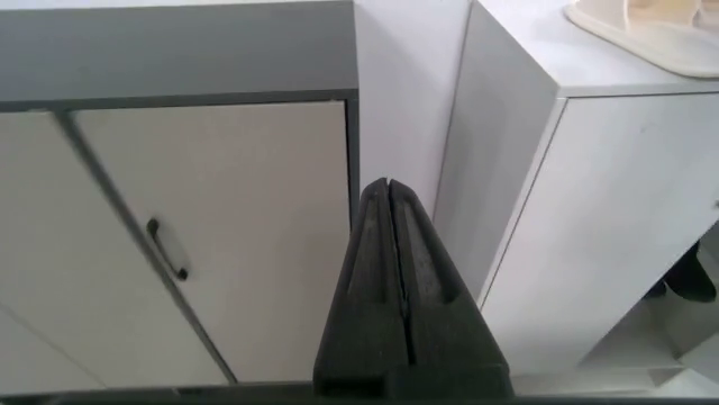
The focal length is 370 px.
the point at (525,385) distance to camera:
76.9 cm
